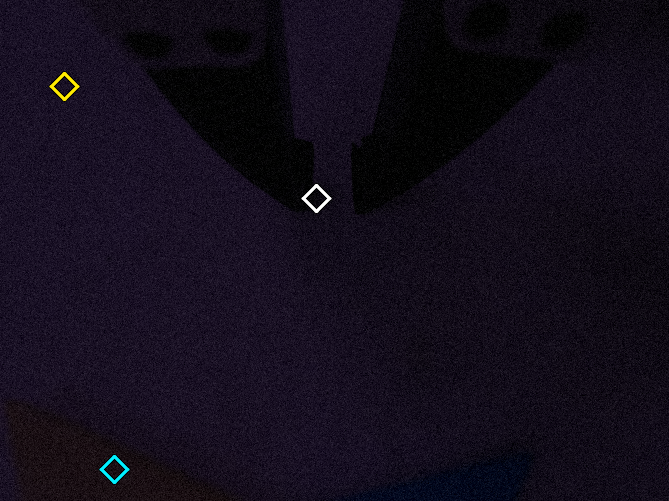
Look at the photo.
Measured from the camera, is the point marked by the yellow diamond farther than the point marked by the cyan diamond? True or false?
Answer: True
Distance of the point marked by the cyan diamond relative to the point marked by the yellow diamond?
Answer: 10.6 cm
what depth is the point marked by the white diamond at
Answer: 12.3 cm
